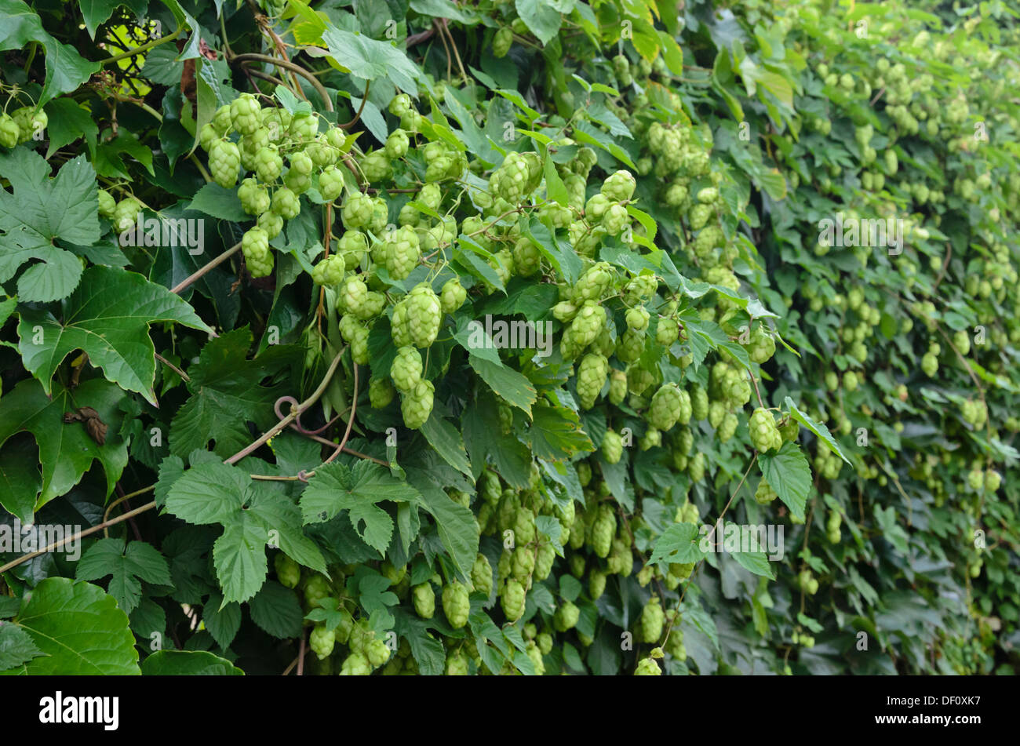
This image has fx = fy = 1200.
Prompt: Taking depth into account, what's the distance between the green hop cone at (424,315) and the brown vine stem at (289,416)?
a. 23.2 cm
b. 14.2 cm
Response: b. 14.2 cm

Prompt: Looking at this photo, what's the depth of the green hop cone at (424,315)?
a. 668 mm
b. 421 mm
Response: a. 668 mm

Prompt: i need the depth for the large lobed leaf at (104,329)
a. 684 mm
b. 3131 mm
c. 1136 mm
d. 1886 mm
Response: a. 684 mm

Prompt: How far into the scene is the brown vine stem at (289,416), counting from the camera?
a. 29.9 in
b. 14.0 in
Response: a. 29.9 in

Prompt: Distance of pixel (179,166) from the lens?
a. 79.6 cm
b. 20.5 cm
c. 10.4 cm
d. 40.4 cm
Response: a. 79.6 cm

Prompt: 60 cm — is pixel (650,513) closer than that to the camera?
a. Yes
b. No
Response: b. No

